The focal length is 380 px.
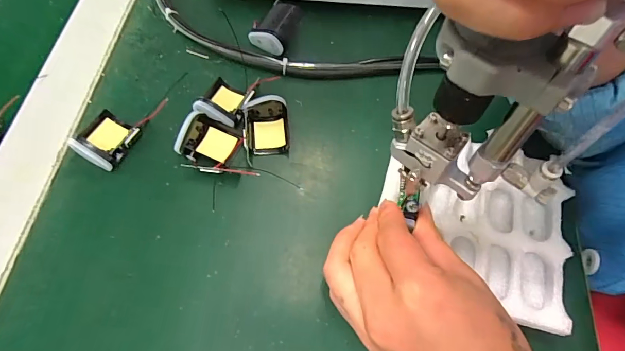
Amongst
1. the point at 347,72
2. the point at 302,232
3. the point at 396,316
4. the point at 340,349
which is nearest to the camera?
the point at 396,316

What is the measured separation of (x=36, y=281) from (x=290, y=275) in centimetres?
16.8

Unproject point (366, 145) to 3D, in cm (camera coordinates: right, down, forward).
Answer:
(4.5, -2.5, 31.6)

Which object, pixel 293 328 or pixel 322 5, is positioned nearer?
pixel 293 328

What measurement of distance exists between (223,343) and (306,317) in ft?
0.18

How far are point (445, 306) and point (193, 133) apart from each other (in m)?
0.22

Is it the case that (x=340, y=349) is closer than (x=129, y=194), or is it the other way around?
(x=340, y=349)

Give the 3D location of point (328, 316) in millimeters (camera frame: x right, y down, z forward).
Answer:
(10, 93, 253)

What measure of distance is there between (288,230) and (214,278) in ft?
0.20

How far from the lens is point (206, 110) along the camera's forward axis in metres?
0.30

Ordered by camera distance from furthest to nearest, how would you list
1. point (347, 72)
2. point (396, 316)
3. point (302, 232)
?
point (347, 72) → point (302, 232) → point (396, 316)

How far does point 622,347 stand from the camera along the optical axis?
28.3 centimetres

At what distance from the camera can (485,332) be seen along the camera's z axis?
185 mm

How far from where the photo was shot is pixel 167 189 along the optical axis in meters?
0.29

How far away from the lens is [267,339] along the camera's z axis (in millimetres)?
247

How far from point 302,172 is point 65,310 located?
0.18 meters

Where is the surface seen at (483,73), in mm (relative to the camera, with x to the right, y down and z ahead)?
(59, -35, 132)

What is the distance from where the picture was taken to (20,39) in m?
0.42

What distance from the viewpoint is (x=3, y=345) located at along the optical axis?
0.770ft

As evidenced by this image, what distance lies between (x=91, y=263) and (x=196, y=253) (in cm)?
7.0

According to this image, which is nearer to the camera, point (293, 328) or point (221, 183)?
point (293, 328)

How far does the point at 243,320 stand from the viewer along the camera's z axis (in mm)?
250

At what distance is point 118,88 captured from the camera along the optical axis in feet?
1.07
